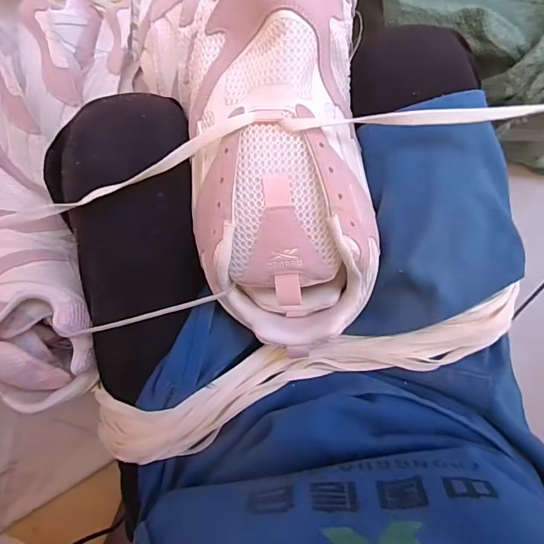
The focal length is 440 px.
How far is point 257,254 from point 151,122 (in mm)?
117

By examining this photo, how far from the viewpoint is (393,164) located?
30.2 cm

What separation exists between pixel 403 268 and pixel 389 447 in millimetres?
128

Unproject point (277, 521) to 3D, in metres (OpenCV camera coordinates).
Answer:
(0.003, 0.149, 0.265)

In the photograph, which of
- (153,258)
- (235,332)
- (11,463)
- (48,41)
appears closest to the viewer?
(153,258)

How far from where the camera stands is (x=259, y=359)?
0.346 m

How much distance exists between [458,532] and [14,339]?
1.203ft

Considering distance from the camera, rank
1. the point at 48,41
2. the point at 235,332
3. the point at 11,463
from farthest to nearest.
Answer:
the point at 11,463
the point at 48,41
the point at 235,332

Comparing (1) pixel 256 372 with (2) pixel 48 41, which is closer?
(1) pixel 256 372

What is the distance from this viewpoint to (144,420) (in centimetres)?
32.9

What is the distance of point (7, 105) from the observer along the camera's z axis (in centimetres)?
38.9

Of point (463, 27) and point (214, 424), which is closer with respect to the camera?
point (214, 424)

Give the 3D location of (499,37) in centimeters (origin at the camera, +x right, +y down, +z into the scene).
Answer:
(21.8, -22.4, 42.4)

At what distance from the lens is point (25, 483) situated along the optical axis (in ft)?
2.469

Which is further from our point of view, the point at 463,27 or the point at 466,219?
the point at 463,27

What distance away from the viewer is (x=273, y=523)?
26.4cm

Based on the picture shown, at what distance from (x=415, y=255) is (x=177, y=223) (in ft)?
0.555

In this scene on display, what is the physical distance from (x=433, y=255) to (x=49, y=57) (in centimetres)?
37.6

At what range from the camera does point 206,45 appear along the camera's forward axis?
29.8 centimetres

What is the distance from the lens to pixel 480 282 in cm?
33.5

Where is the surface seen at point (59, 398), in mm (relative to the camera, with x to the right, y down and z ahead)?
(-190, 113, 398)

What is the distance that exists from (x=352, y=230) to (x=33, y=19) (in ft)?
1.197

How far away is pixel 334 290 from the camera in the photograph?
316 mm
